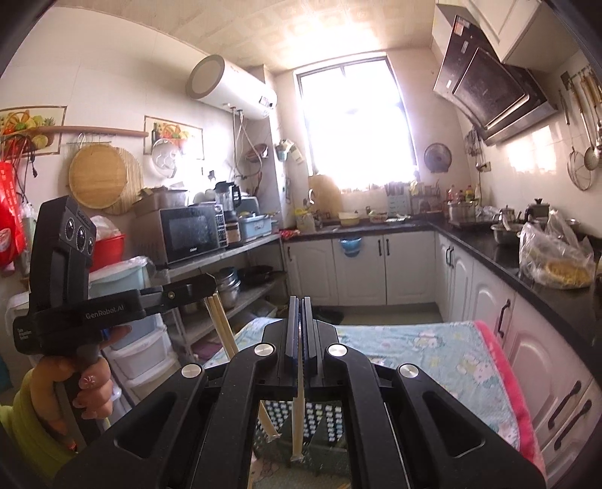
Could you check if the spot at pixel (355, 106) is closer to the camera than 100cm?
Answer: No
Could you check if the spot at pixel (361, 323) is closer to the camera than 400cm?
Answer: Yes
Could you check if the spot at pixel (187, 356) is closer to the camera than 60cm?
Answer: No
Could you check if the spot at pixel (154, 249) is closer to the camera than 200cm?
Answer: Yes
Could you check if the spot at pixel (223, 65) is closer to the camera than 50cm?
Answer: No
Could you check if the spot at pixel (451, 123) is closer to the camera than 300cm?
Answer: Yes
